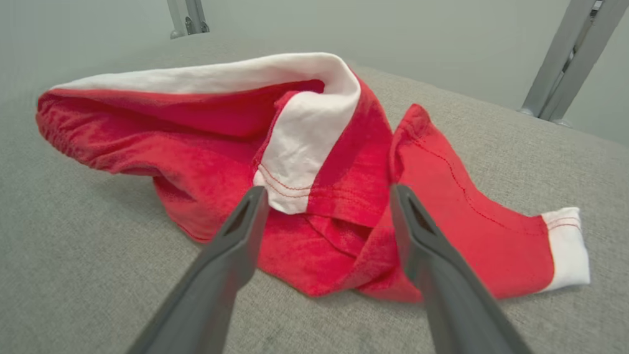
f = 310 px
From where the camera is, is the point at (472,48) the more distant one compared to the garment at (323,178)? Yes or no?

yes

How far is the point at (229,132) from where the picture was taken (millimeters)?

205 millimeters

dist the garment at (323,178) to the point at (27,229) (millimeters)?

237 millimeters

I want to know how far the point at (324,138) is from the camera. [millimeters]

178 millimeters

depth from camera for the point at (27,229)
[millimeters]

234 millimeters

What's the camera depth reading for the point at (361,114) (millimeters)?

175 millimeters

